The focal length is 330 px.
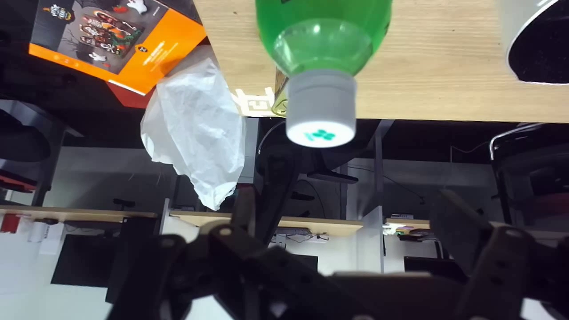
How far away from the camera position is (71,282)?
2444 millimetres

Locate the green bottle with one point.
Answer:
(324, 40)

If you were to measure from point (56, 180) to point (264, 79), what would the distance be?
326.3 cm

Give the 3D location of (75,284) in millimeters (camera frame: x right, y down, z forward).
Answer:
(-1552, 915, 2436)

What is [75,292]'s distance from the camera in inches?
96.78

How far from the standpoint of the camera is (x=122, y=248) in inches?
73.14

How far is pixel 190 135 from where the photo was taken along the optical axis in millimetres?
741

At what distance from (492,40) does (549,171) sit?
153.6cm

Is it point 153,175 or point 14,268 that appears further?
point 153,175

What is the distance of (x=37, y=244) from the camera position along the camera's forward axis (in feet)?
8.15

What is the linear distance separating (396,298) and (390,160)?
3.00 meters

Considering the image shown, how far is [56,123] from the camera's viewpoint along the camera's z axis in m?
2.66

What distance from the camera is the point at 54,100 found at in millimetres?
2334

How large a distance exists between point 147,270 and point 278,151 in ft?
5.46

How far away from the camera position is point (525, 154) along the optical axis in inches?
59.23

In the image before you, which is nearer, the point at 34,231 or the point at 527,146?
the point at 527,146

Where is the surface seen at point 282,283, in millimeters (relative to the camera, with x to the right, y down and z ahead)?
(0, 31, 83)

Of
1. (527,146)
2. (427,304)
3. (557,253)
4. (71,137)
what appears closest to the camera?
(427,304)
